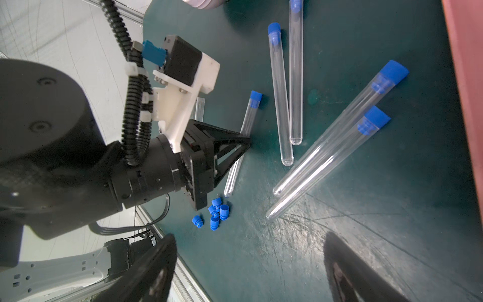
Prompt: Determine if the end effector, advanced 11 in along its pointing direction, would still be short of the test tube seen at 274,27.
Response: No

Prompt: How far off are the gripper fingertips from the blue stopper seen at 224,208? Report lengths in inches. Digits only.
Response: 7.6

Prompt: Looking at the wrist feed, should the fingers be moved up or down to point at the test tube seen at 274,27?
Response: up

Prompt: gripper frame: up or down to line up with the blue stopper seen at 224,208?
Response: down

